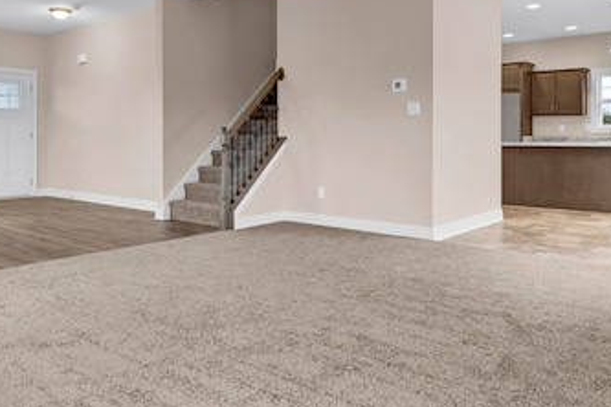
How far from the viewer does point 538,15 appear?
8.12m

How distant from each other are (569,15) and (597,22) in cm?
84

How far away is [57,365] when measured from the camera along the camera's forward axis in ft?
8.01

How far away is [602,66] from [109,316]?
31.0 ft

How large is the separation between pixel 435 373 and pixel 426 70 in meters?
3.54

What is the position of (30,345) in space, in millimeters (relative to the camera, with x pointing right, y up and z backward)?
(-1302, -663, -2650)

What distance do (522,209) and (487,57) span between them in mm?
2379

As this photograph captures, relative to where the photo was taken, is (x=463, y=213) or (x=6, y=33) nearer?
(x=463, y=213)

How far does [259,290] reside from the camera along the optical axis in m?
3.71

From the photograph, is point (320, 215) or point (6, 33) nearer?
point (320, 215)

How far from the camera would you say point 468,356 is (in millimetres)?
2762

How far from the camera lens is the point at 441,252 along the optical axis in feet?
16.6

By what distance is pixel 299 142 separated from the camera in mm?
6451

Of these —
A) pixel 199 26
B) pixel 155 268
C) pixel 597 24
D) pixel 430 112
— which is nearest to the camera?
pixel 155 268

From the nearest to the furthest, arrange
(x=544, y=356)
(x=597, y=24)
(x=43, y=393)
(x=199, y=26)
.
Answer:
(x=43, y=393), (x=544, y=356), (x=199, y=26), (x=597, y=24)

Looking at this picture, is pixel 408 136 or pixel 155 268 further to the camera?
pixel 408 136

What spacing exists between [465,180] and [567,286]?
89.7 inches

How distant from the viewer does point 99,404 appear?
6.99 ft

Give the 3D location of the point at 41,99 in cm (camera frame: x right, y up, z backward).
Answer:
(-433, 169, -875)

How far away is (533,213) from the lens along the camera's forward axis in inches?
300

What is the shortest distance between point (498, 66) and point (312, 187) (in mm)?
2600

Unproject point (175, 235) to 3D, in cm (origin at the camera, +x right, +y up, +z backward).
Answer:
(-131, -30, -563)

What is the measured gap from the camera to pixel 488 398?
2.36 metres
